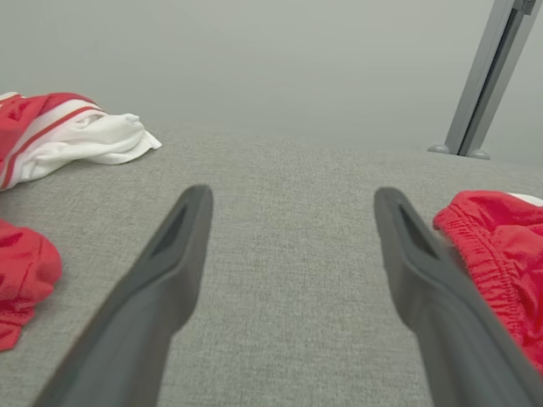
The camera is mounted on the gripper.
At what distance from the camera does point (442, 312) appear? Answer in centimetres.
7.1 cm
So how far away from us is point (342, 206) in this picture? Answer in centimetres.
31.0 cm
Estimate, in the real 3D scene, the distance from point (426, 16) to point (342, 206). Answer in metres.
0.429 m
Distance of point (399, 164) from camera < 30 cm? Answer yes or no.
no
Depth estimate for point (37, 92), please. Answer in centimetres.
73.0 cm
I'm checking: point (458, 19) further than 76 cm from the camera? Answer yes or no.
no
